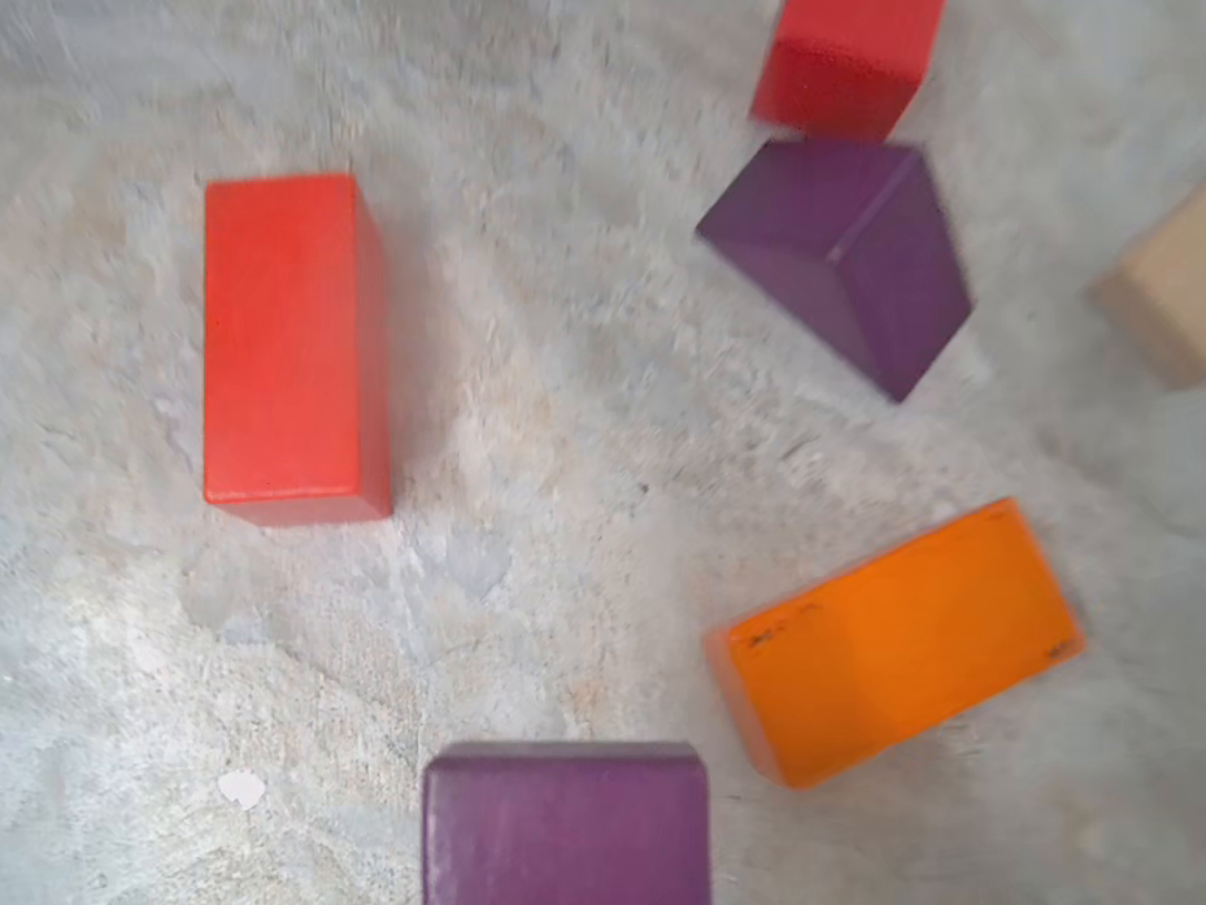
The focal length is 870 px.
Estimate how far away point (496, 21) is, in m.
0.206
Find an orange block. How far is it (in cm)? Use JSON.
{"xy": [921, 632], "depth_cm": 15.5}
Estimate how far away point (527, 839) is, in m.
0.082
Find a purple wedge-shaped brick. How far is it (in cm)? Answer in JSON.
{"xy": [826, 221], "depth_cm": 17.2}
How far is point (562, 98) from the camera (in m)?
0.203
